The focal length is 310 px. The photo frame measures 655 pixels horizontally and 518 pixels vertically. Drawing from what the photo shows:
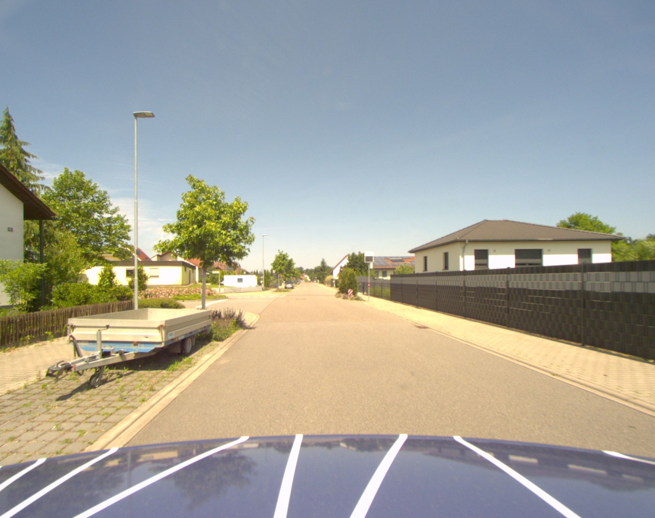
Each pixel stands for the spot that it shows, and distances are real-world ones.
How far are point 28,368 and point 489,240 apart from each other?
25211mm

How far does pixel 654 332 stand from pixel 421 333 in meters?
5.27

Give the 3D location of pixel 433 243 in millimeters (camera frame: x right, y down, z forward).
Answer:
(10064, -1379, 31141)

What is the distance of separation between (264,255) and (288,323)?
1314 inches

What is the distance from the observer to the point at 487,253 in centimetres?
2360

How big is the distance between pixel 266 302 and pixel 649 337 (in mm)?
17759

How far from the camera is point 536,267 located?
88.1 ft

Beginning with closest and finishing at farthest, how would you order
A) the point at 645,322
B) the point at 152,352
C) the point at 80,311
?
the point at 152,352
the point at 645,322
the point at 80,311

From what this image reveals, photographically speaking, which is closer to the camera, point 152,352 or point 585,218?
point 152,352

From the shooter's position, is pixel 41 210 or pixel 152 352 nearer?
pixel 152 352

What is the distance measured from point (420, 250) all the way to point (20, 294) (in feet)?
97.3

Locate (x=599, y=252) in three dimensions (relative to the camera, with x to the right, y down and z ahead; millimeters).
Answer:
(19364, -347, 24217)

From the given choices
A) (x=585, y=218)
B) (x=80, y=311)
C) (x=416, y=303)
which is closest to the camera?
(x=80, y=311)

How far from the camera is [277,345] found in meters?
7.83

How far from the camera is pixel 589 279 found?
7.26 metres

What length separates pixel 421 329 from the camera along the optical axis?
35.9ft

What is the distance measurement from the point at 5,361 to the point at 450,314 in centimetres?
1407

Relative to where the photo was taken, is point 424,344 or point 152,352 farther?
point 424,344

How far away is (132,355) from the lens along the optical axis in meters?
4.63

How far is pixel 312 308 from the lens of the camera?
17.1m

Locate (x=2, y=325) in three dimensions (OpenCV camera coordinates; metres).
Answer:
(-6.86, 1.39, 5.80)

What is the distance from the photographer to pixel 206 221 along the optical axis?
787cm

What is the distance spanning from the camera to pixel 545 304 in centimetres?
842
